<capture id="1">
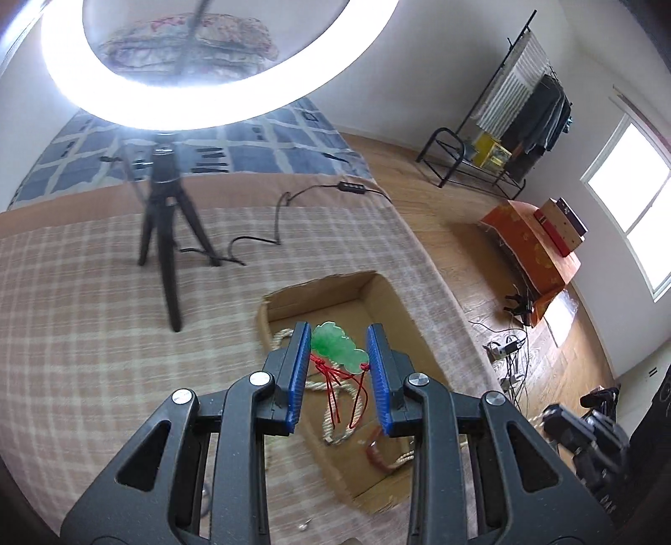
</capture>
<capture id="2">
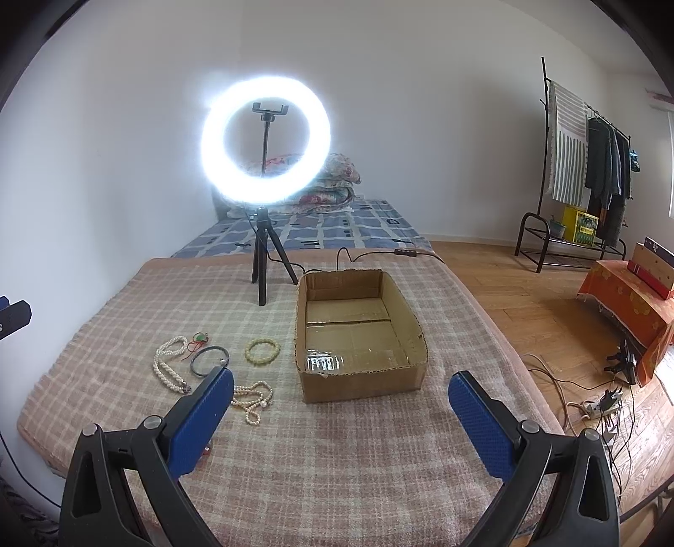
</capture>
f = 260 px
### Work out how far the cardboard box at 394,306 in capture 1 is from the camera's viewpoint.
33.1 cm

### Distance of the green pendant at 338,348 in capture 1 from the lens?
12.2 cm

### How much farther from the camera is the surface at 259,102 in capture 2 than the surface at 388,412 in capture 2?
8.4 cm

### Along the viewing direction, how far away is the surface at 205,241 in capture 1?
28.3 cm

